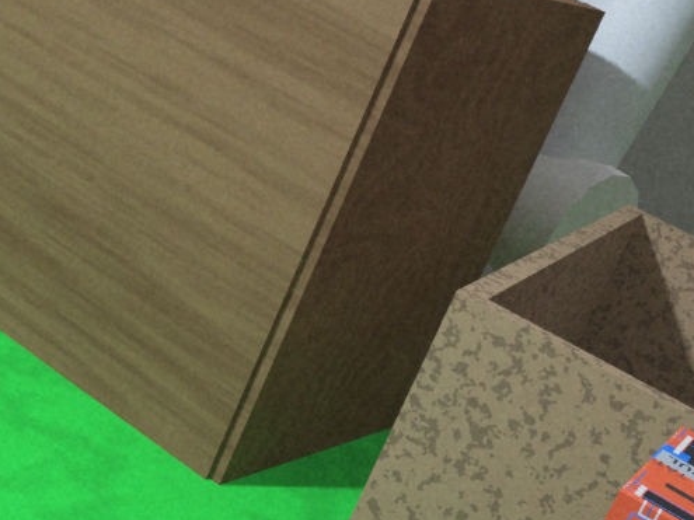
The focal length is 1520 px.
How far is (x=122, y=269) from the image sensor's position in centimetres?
71.6

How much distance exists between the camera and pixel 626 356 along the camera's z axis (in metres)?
0.80

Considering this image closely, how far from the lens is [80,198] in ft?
2.38

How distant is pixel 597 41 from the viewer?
867 mm

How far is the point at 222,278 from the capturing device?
68.8 centimetres

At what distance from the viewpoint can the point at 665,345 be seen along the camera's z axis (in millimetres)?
787

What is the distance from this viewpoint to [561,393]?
508 millimetres

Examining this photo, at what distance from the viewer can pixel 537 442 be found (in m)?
0.51

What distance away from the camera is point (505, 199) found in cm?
81.9

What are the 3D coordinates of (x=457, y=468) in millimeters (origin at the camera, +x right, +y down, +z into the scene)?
(38, 71, 525)
